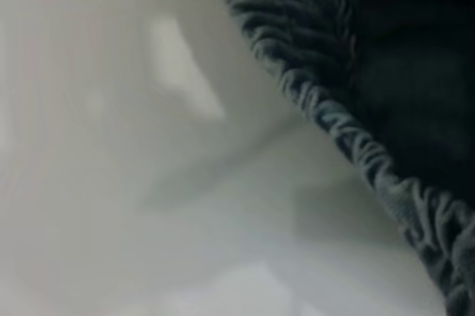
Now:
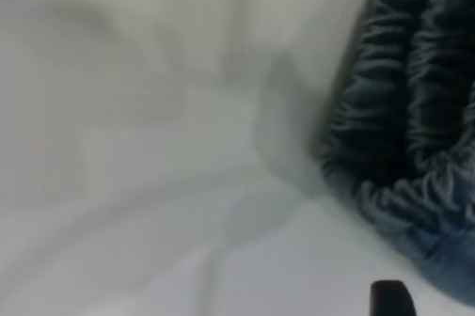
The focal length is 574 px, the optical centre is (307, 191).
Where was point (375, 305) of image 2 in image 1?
on the gripper
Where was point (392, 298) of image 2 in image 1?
on the gripper
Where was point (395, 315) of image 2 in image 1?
on the gripper
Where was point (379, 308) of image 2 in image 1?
on the gripper
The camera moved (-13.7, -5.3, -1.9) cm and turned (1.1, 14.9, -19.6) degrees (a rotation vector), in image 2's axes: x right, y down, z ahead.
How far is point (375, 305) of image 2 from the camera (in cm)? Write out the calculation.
Match in image 1: it moves with the camera, so can't triangulate
Depth ≈ 11.5 cm
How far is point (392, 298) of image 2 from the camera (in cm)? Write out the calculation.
Match in image 1: it moves with the camera, so can't triangulate
Depth ≈ 11.8 cm
